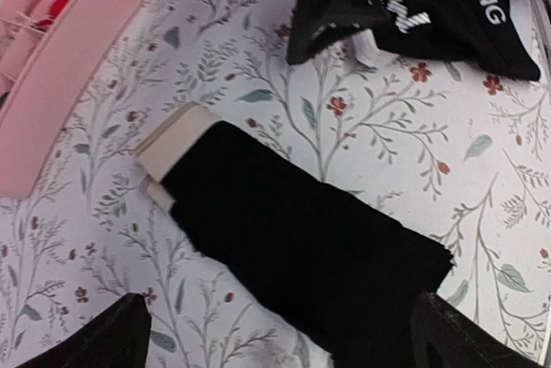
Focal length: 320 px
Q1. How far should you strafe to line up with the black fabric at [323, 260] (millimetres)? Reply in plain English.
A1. It's 27 mm right.

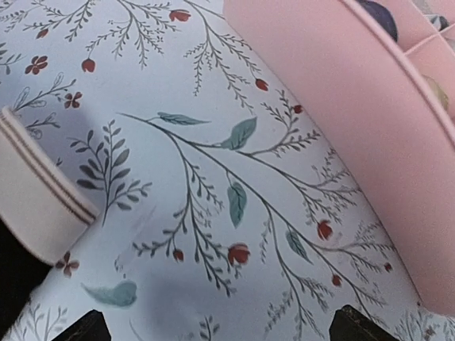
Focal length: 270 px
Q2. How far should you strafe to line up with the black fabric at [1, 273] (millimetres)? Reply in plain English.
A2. It's 114 mm left.

